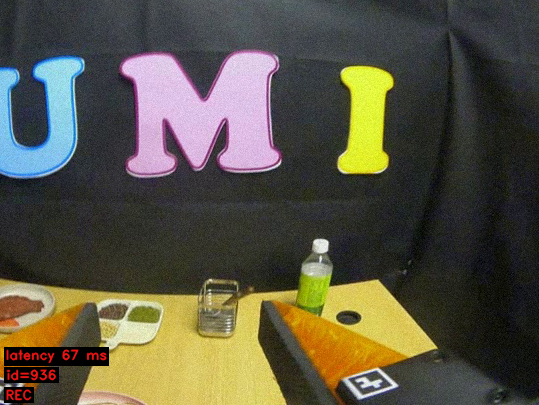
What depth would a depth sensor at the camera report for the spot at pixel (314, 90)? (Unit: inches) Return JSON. {"result_in": 30.2}
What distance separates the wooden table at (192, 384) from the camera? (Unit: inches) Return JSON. {"result_in": 18.6}
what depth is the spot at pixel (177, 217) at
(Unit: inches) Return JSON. {"result_in": 30.5}
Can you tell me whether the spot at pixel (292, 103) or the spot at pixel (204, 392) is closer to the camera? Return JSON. {"result": "spot at pixel (204, 392)"}
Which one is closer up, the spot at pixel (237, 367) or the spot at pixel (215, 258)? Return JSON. {"result": "spot at pixel (237, 367)"}
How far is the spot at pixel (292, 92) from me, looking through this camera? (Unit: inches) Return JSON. {"result_in": 29.7}
